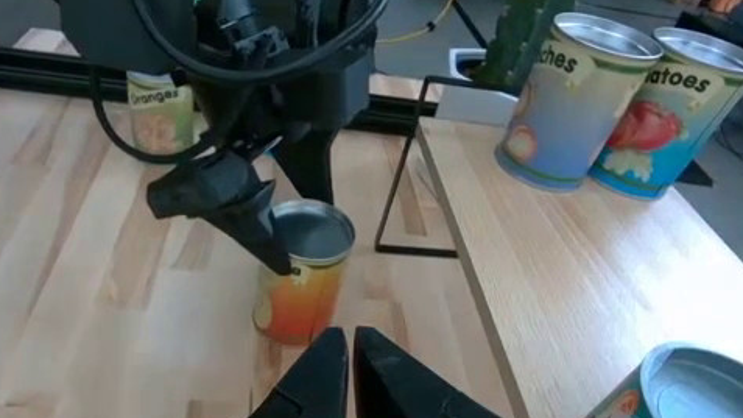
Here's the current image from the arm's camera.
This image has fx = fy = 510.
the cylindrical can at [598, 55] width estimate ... 62 mm.
